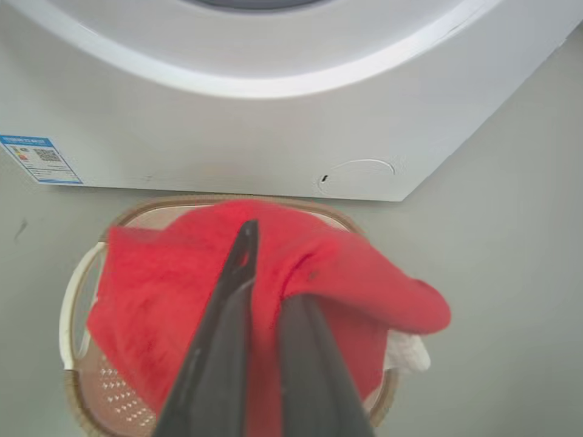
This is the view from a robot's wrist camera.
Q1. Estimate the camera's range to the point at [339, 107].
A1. That's 12.8 inches.

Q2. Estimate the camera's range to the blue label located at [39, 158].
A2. That's 14.8 inches.

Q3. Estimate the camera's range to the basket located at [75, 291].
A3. That's 9.6 inches.

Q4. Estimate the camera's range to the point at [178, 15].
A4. That's 9.7 inches.

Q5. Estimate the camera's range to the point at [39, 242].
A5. That's 16.5 inches.

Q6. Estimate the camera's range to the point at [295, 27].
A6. That's 10.4 inches.

